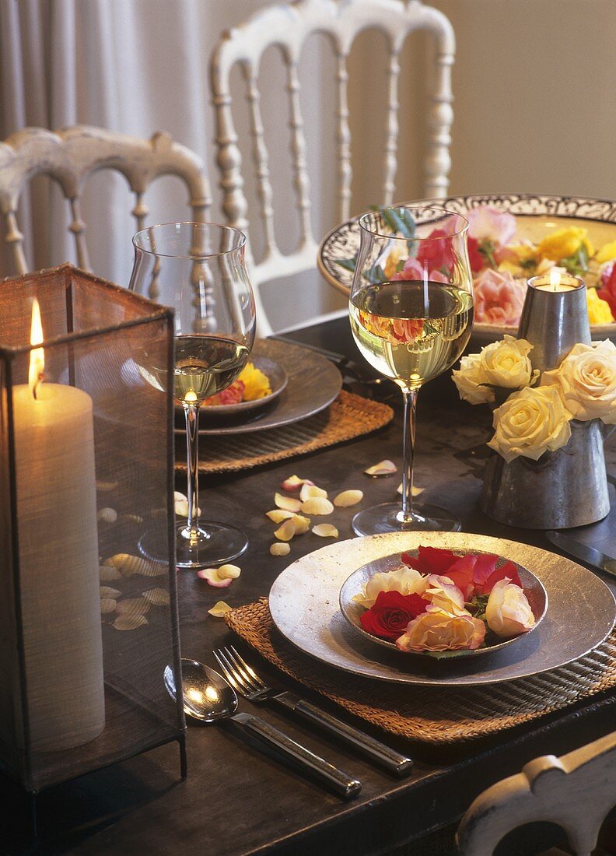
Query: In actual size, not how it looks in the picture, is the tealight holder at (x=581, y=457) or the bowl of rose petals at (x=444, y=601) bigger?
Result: The tealight holder is the larger one.
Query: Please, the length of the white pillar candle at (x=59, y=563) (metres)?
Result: Somewhere around 0.21m.
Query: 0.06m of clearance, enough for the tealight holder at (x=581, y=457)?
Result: no
